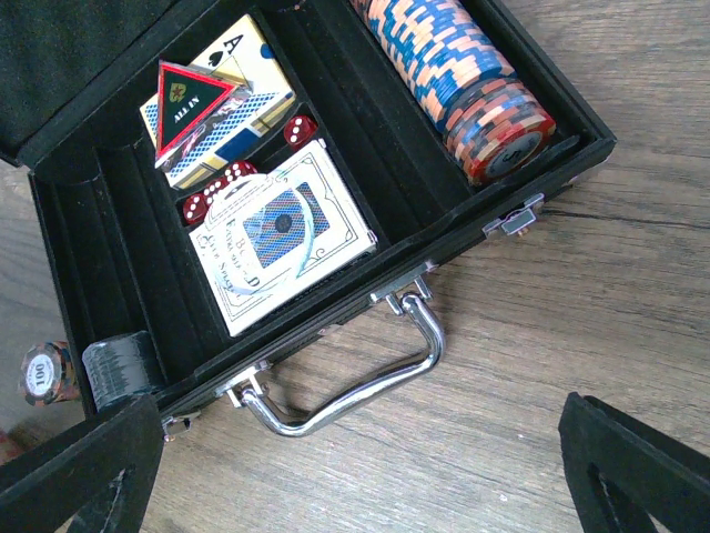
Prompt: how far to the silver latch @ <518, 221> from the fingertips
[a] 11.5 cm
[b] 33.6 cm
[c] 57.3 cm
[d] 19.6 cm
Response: a

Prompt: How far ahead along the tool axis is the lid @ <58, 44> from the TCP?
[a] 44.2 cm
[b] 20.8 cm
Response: b

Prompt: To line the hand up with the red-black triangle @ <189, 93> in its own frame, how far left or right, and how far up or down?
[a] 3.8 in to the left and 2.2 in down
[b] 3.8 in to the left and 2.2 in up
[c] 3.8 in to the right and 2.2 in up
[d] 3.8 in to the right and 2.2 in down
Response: b

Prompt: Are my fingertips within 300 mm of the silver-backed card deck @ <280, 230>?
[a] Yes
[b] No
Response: a

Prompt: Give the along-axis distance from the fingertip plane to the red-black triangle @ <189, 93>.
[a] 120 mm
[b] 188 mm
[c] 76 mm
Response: b

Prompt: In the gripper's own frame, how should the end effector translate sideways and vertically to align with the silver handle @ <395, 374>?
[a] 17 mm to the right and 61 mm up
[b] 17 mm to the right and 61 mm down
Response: b

